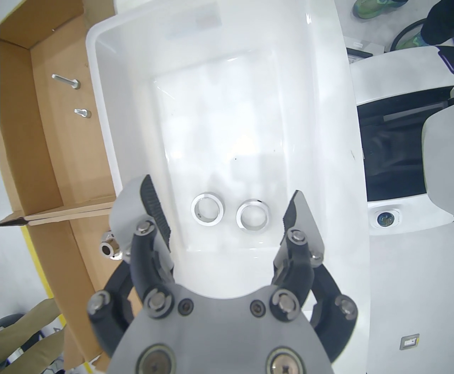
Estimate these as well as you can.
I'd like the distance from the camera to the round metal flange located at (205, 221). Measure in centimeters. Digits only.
24.9

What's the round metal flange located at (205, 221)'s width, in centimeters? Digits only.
4.9

